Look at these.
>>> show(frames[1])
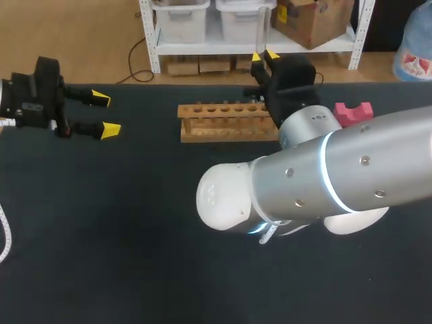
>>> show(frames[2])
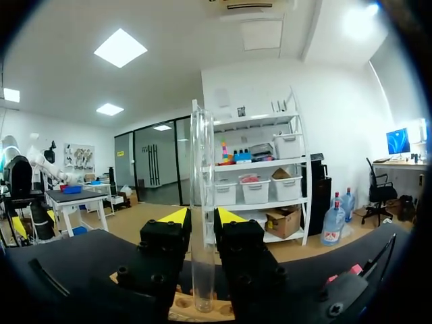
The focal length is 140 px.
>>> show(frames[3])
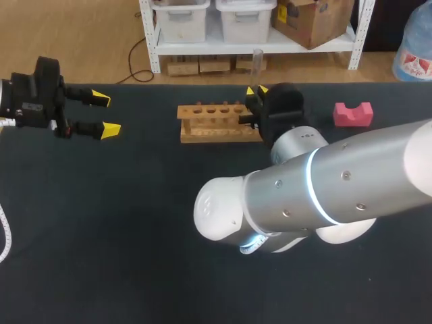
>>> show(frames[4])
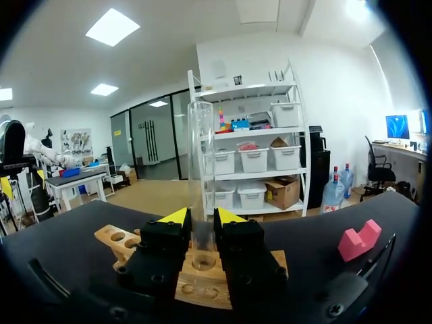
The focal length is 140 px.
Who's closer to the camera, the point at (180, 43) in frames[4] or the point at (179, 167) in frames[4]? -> the point at (180, 43) in frames[4]
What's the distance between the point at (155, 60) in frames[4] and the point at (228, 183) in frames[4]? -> about 262 centimeters
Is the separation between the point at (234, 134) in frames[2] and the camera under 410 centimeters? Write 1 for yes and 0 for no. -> 1
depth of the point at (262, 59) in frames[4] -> about 154 centimeters
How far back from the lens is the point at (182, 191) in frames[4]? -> about 278 centimeters
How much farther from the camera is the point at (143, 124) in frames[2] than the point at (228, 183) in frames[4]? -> 228 centimeters
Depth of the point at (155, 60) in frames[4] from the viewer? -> about 221 centimeters
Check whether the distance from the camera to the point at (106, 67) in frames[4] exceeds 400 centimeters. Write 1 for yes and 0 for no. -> 0
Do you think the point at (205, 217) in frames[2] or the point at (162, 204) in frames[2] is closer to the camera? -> the point at (205, 217) in frames[2]
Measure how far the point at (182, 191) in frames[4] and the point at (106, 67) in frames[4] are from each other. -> about 305 centimeters
